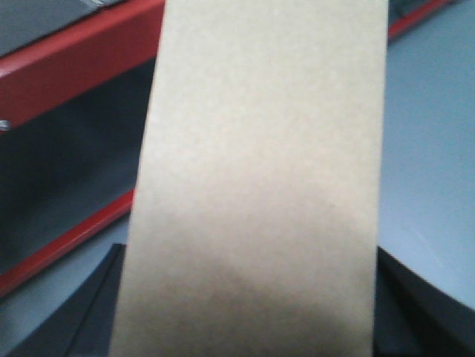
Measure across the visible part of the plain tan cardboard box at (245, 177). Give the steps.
Real size ≈ 5.6 cm
Endpoints: (139, 173), (379, 184)
Apparent size = √((379 − 139)² + (184 − 173)²) = 240 px
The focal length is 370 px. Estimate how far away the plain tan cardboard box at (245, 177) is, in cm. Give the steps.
Distance = focal length × real size ÷ apparent size = 370 × 5.6 ÷ 240 = 8.6 cm
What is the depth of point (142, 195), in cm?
8.5
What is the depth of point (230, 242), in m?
0.082
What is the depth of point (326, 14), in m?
0.095
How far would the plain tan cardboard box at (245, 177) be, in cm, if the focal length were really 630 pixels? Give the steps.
Distance = focal length × real size ÷ apparent size = 630 × 5.6 ÷ 240 = 14.7 cm
